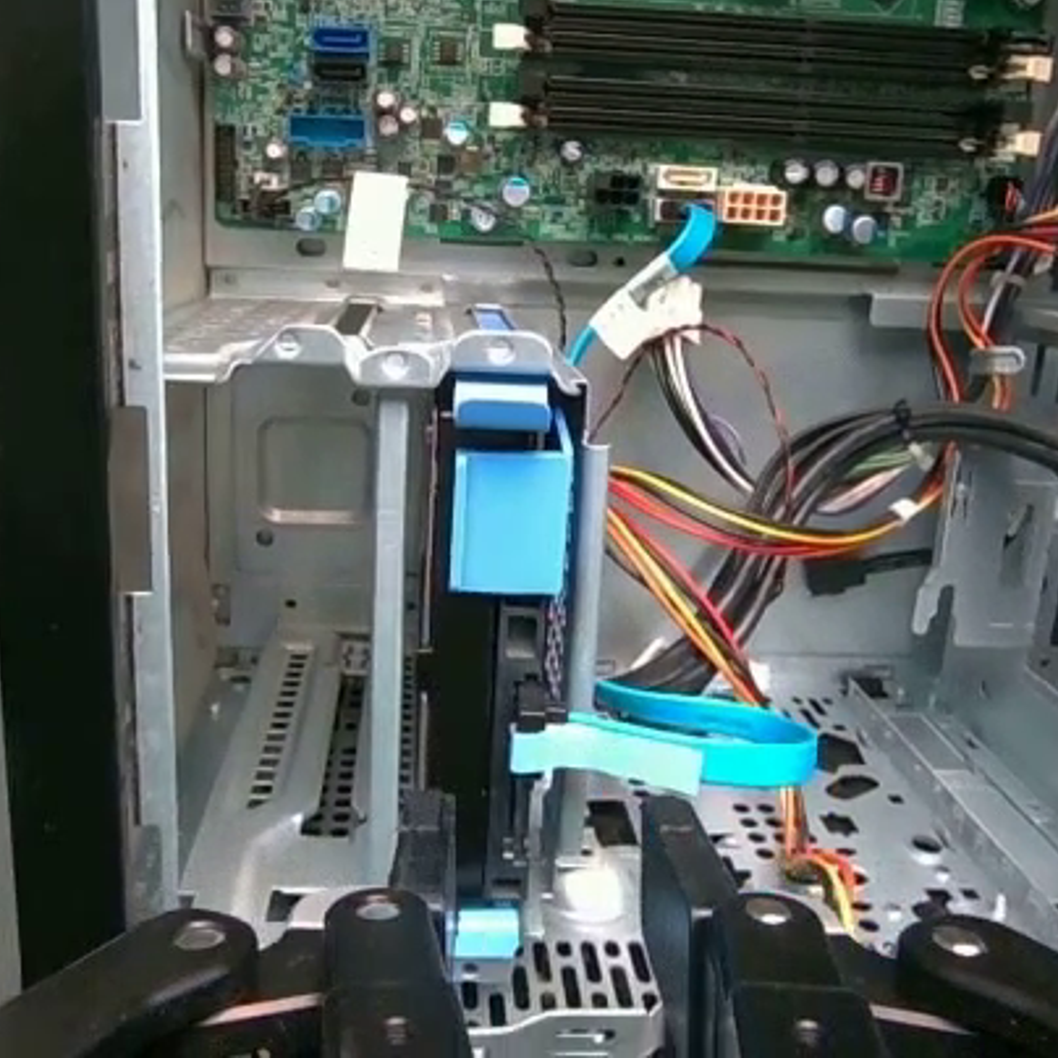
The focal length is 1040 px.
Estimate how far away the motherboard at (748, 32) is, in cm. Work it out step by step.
Real span ≈ 23.9 cm
Endpoints: (210, 32), (1038, 32)
Span in pixels = 1038 - 210 = 828 px
Distance = focal length × real span / span in pixels = 1040 × 23.9 / 828 = 30.0 cm
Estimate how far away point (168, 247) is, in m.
0.27
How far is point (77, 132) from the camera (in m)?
0.15
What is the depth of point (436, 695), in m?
0.20
